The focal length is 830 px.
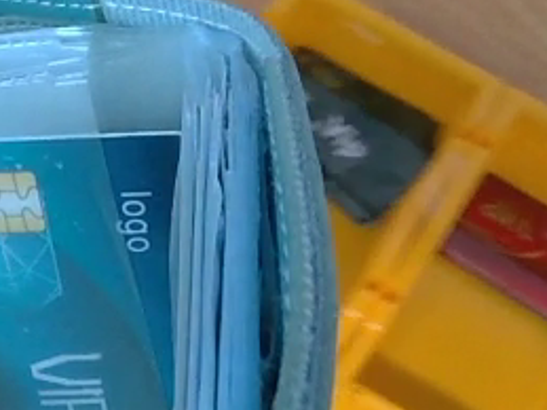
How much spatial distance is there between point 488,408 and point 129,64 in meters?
0.373

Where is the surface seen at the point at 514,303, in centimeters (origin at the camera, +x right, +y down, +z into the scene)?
(12.9, 5.3, 45.3)

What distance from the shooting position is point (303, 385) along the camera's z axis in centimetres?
7.6

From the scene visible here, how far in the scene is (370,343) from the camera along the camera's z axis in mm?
369

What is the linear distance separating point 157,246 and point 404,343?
33.9cm

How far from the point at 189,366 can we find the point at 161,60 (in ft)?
0.140

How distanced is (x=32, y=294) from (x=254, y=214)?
5.4 cm

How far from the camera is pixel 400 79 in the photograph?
0.436 metres

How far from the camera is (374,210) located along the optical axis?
430 millimetres

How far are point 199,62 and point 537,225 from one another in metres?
0.384

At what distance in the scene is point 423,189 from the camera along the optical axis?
0.389 meters

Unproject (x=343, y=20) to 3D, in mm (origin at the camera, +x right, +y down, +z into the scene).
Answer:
(34, -92, 423)

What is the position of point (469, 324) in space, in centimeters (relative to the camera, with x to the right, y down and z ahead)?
(10.4, 6.4, 44.8)

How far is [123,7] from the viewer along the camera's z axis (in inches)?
4.50

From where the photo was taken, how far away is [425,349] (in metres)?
0.441

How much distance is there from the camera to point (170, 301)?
0.128m

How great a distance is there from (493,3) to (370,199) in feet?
0.551

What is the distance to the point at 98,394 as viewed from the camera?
0.140 meters
